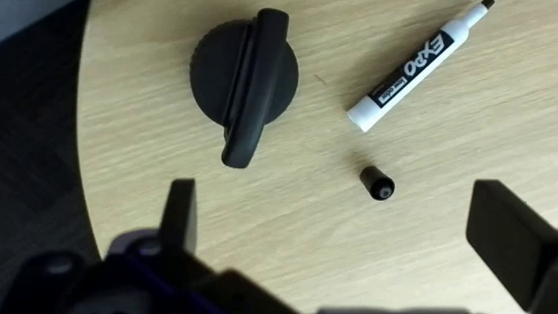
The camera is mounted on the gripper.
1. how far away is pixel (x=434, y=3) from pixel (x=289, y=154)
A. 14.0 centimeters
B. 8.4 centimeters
A
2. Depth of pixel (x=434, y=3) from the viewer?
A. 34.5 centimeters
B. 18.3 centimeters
A
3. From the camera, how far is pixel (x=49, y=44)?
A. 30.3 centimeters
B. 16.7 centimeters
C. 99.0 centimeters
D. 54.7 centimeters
C
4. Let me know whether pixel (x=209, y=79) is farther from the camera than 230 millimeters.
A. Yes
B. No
A
